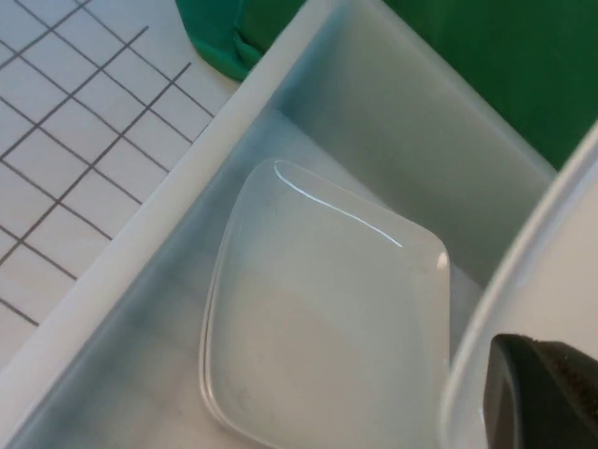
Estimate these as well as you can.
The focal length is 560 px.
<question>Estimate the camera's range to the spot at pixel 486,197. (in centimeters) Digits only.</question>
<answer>55.1</answer>
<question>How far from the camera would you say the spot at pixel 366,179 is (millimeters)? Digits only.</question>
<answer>585</answer>
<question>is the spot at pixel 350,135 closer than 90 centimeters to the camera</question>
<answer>Yep</answer>
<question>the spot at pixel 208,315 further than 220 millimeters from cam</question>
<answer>Yep</answer>
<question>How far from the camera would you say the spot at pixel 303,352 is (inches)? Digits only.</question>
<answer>18.0</answer>
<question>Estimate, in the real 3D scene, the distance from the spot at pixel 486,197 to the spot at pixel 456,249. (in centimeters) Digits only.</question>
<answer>8.3</answer>
